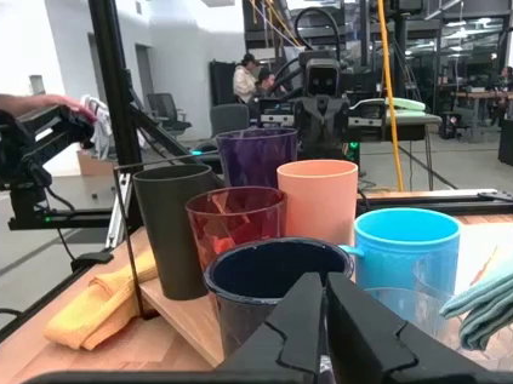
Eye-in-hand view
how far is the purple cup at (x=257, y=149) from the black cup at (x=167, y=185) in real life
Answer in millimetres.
96
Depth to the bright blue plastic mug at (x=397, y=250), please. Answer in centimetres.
29.3
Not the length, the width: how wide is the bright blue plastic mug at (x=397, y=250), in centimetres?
7.9
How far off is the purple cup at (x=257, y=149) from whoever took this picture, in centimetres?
40.1
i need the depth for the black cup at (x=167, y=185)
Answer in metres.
0.370
